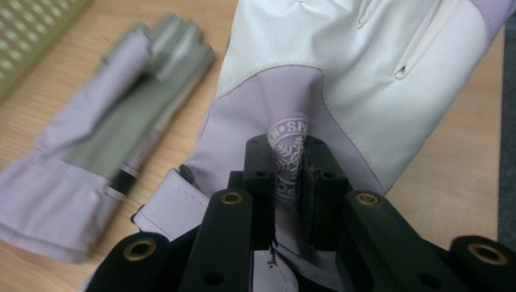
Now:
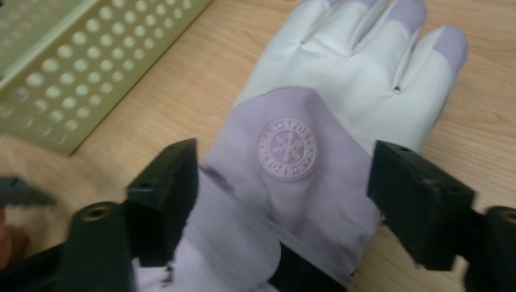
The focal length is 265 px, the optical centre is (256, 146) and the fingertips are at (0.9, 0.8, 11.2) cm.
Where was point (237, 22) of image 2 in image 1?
[97, 30]
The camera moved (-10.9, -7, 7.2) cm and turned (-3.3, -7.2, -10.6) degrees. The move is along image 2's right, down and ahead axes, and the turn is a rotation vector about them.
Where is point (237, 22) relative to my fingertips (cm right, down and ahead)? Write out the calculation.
Match in image 1: (97, 30)
Lens distortion: small
Without the rotation = (97, 30) rotated by (3.3, 7.2, 10.6) degrees = (159, -5)
Parallax in x = 159 - 237 = -78 px
Pixels from centre = 159 - 256 = -97 px
Depth = (focal length * move right - pixels from centre * move ahead) / parallax = (265 * (-10.9) - (-97) * 7.2) / (-78) = (-2888.5 - (-698.4)) / (-78) = -2190.1 / (-78) = 28.1 cm
Right of the camera: about -2.0 cm
Down from the camera: about -13.3 cm
Offset = (right, down, depth) - fingertips = (-2.0, -13.3, 28.1) - (0.9, 0.8, 11.2) = (-2.9, -14.1, 16.9) cm
Between the fingers? no
